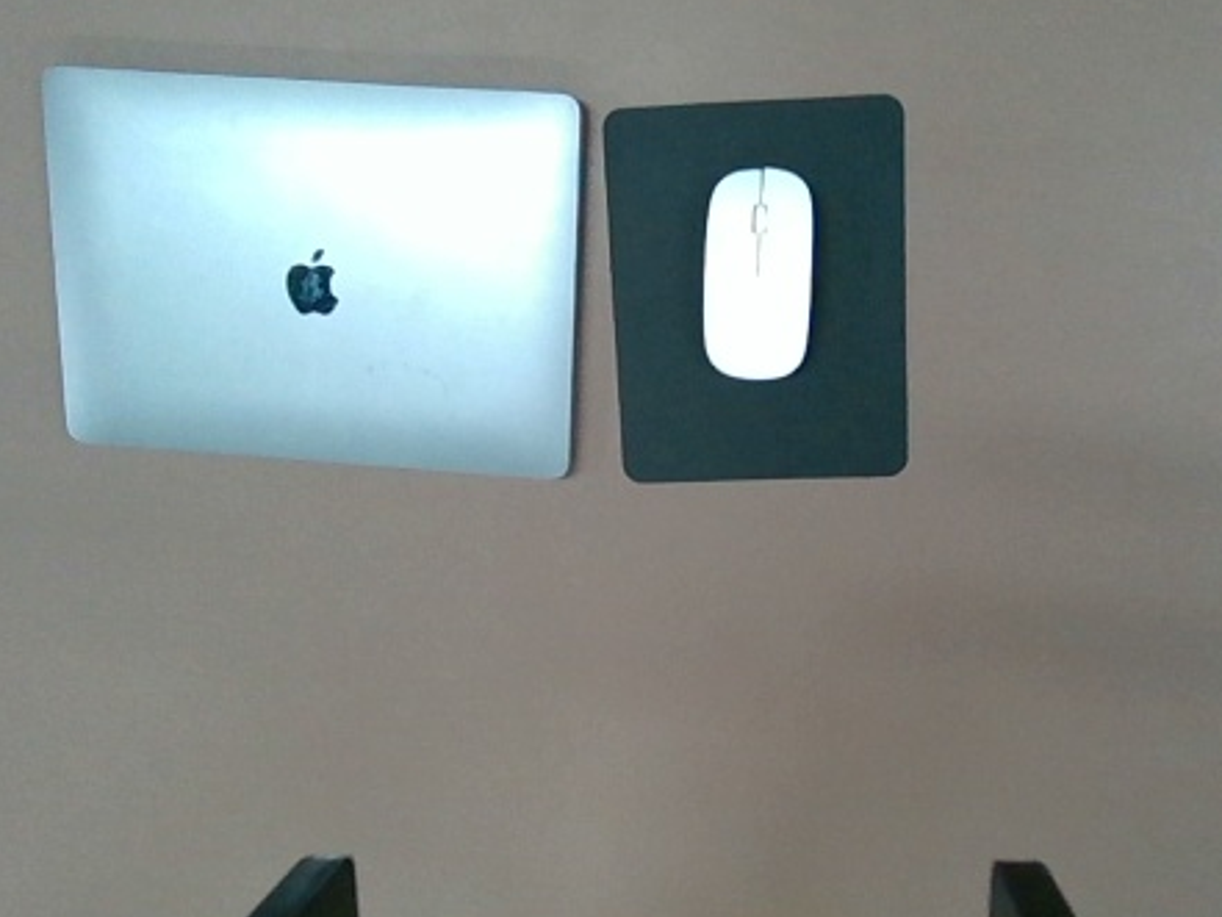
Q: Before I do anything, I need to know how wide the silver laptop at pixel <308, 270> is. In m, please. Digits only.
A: 0.21
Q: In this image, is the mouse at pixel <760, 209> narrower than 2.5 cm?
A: Nope.
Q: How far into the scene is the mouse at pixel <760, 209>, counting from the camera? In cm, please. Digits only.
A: 58
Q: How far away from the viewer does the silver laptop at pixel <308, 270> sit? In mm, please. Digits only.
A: 610
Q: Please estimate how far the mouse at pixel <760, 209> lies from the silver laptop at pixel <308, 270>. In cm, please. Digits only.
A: 26
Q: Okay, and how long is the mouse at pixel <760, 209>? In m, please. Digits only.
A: 0.11
